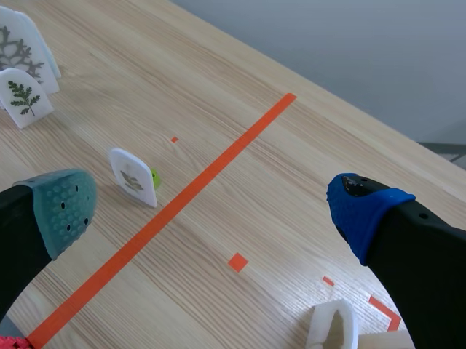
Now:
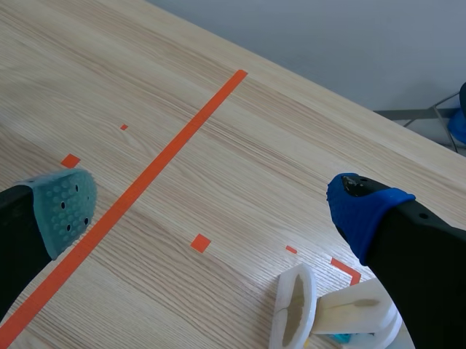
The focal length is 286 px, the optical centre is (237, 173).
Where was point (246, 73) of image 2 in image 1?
[295, 97]
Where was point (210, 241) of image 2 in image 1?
[247, 261]
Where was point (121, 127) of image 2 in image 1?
[172, 139]
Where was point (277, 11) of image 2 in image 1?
[327, 36]
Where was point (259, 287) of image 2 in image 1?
[292, 316]
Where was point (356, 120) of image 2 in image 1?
[404, 154]
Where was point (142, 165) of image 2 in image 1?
[188, 178]
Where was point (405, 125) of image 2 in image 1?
[451, 160]
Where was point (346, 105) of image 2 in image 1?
[395, 138]
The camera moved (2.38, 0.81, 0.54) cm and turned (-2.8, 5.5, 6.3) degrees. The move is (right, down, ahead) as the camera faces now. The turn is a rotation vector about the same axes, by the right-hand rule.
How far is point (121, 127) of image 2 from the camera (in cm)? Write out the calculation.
Same point in image 1: (172, 139)
Lens distortion: small
Without the rotation = (172, 139) rotated by (2.8, -5.5, -6.3) degrees = (138, 133)
Shift in x = 138 - 121 = 17 px
Pixels from centre = 138 - 237 = -99 px
Depth = (focal length · move right - pixels from centre · move ahead) / shift = (286 · 2.38 - (-99) · 0.54) / 17 = (680.68 - (-53.46)) / 17 = 734.14 / 17 = 43.2 cm
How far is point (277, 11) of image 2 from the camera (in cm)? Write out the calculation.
Same point in image 1: (327, 36)
Lens distortion: small
Without the rotation = (327, 36) rotated by (2.8, -5.5, -6.3) degrees = (283, 14)
Shift in x = 283 - 277 = 6 px, too small to triangulate
Depth ≈ 96.7 cm
